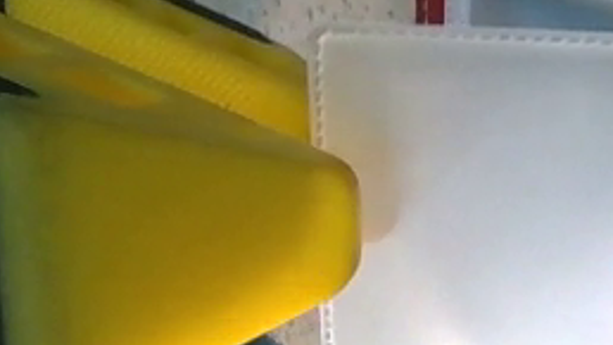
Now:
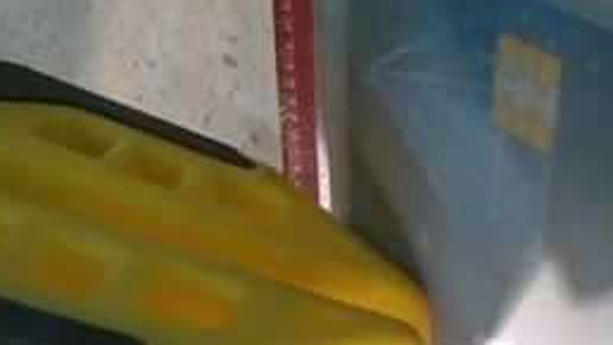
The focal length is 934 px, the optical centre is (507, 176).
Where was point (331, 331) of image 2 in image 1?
moved
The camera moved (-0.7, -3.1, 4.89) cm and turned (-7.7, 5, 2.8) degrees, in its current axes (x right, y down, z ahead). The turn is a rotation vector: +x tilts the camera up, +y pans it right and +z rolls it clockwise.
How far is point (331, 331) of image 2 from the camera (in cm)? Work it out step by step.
Same point in image 1: it moved, so can't triangulate
Depth ≈ 9.9 cm
